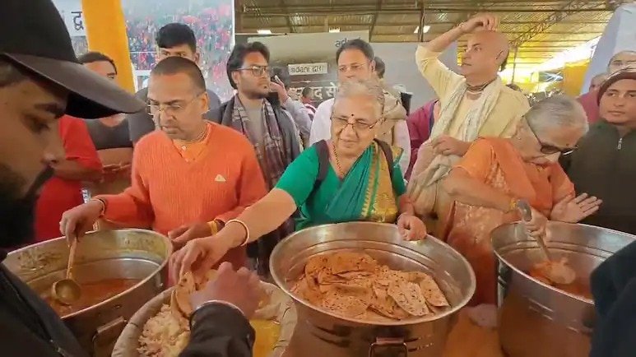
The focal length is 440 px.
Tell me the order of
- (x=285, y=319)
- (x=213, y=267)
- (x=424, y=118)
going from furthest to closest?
(x=424, y=118)
(x=213, y=267)
(x=285, y=319)

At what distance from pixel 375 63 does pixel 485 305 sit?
4.30 feet

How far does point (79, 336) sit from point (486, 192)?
1.04m

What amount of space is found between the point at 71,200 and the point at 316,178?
856mm

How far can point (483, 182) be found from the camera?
1.28 m

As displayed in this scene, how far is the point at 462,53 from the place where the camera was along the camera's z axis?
5.63 ft

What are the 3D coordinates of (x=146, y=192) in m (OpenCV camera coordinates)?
(-0.51, 0.04, 1.32)

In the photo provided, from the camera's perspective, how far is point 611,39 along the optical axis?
203 centimetres

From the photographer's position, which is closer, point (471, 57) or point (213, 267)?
point (213, 267)

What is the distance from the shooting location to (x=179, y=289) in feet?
2.50

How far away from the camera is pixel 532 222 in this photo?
1183mm

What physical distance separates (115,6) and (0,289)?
1592mm

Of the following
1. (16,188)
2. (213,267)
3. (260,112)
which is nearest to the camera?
(16,188)

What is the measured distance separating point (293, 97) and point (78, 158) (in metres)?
1.34

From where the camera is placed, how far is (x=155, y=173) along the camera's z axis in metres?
1.29

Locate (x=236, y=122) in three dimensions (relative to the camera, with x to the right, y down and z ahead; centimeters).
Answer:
(-32, -22, 175)

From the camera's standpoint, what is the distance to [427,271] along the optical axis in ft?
3.95

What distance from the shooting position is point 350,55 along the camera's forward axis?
1.88 m

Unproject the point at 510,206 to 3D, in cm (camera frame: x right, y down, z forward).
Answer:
(55, 8, 127)

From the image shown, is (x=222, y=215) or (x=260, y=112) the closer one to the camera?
(x=222, y=215)

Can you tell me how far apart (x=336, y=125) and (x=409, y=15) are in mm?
8564

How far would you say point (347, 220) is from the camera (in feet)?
4.33

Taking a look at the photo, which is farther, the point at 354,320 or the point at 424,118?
the point at 424,118
